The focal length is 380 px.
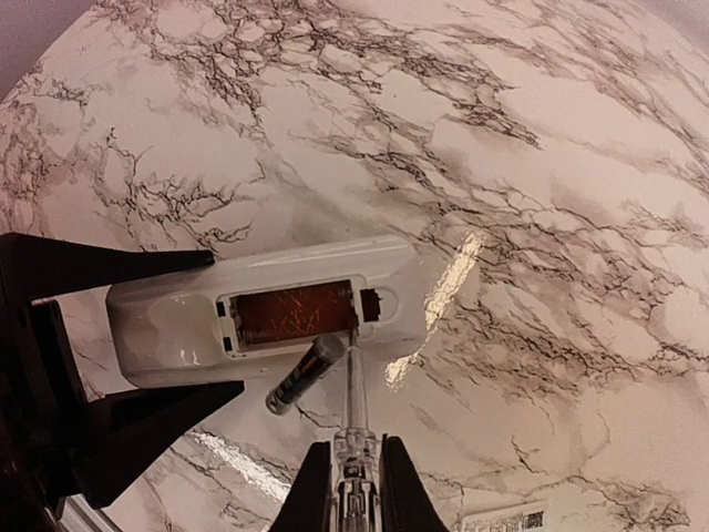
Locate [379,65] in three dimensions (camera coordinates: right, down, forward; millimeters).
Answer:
(25, -151, 266)

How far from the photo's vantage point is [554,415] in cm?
18.9

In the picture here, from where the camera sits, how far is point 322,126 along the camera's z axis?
25.2 cm

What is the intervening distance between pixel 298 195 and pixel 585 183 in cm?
19.9

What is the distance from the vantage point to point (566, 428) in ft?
0.610

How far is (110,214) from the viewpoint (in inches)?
9.66

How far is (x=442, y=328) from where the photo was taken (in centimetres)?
20.9

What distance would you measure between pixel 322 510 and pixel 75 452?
0.100m

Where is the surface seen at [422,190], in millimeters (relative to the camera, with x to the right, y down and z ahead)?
(48, -46, 234)

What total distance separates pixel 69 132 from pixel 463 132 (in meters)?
0.341

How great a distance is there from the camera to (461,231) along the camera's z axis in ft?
0.736

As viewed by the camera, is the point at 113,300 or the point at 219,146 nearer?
the point at 113,300

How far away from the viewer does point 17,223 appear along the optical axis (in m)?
0.253

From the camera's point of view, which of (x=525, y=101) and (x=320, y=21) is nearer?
(x=525, y=101)

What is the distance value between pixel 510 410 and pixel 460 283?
80mm

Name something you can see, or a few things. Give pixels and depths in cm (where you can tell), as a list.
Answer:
- white strip (504, 519)
- battery (305, 376): 12.9 cm

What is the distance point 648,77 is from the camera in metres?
0.256

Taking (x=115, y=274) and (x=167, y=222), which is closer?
(x=115, y=274)
